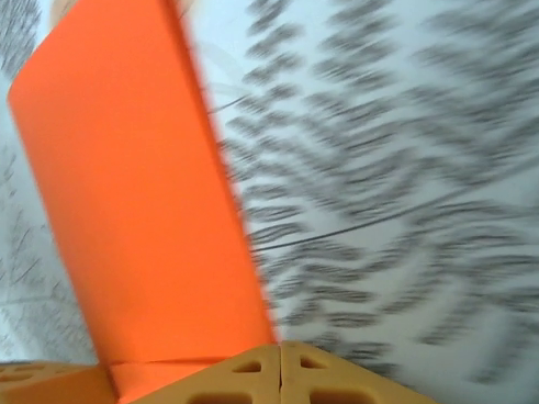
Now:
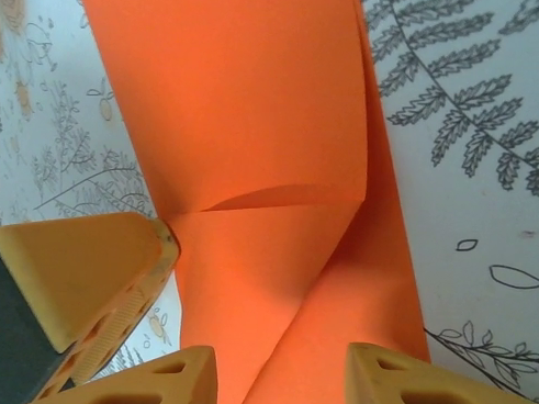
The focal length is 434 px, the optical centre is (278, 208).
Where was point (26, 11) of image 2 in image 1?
out of view
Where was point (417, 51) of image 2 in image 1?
[318, 300]
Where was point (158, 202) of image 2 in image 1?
[101, 348]
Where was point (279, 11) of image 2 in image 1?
[210, 228]
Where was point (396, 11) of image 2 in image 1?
[301, 265]
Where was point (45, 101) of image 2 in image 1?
[1, 218]
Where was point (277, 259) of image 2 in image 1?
out of view
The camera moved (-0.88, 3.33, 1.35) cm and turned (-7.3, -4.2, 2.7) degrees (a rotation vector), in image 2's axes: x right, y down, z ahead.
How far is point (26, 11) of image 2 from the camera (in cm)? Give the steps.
In image 1: out of view, so can't triangulate
Depth: about 18.1 cm
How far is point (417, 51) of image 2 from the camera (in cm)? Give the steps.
In image 1: (318, 300)
Lens distortion: small
With the camera's turn undone = (318, 300) rotated by (7.3, 4.2, -2.7) degrees = (352, 241)
Disparity in y = 241 - 51 = 190 px
Pixels from centre = 241 - 208 = 33 px
Depth = (focal length * move down - pixels from centre * move ahead) / disparity = (434 * 3.33 - 33 * 1.35) / 190 = (1445.22 - 44.55) / 190 = 1400.67 / 190 = 7.4 cm
